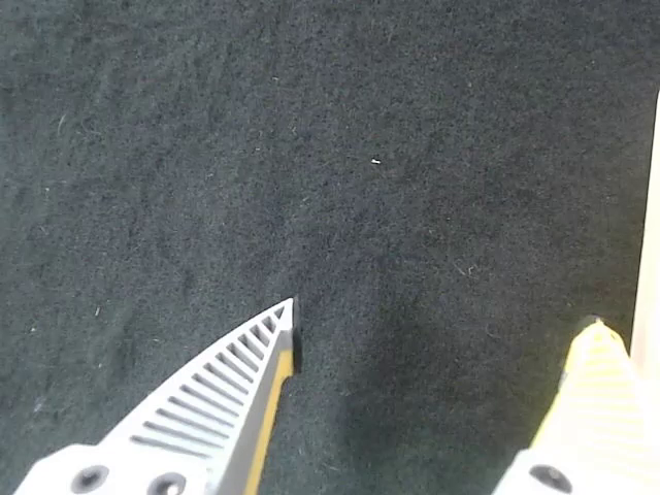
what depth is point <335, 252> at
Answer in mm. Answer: Roughly 159 mm.
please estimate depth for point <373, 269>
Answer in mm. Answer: That's 156 mm.
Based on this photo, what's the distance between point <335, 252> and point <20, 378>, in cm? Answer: Estimated: 11.6 cm.
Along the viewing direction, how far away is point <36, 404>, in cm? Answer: Close to 15.8 cm.
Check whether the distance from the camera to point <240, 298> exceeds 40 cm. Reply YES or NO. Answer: NO
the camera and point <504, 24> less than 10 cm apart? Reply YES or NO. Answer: NO
